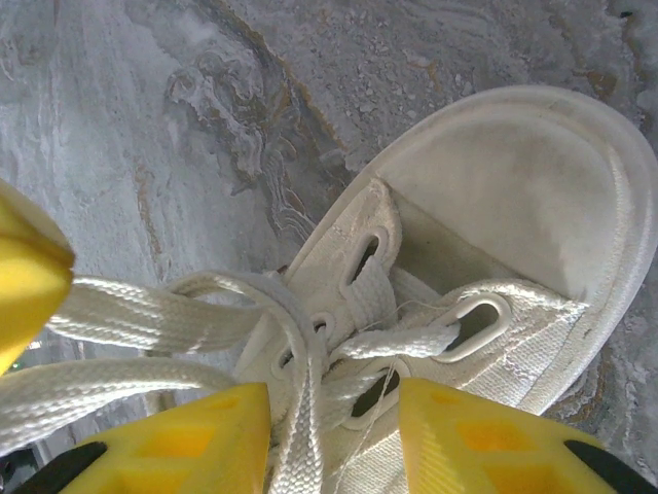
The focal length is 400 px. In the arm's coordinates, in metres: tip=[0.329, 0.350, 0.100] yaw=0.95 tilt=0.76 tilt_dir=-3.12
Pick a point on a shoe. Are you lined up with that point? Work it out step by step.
Shoe: pixel (480, 259)
Where the gripper would land, going straight down: (365, 386)
Gap right in the image ~ 0.030 m
Gap up in the image ~ 0.032 m
Image right, in the arm's axes = (cos(yaw), sin(yaw)) = (cos(0.95), sin(0.95)) = (0.582, 0.813)
Image up, in the arm's axes = (-sin(yaw), cos(yaw)) = (-0.813, 0.582)
Move = gap right * image right + gap up * image up = 0.030 * (0.582, 0.813) + 0.032 * (-0.813, 0.582) = (-0.009, 0.043) m
New position = tip + move = (0.329, 0.350) + (-0.009, 0.043) = (0.320, 0.393) m
Length of the move = sqrt((-0.009)**2 + 0.043**2) = 0.044 m
Lined up (within 0.02 m)? 0.044 >= 0.02, so no
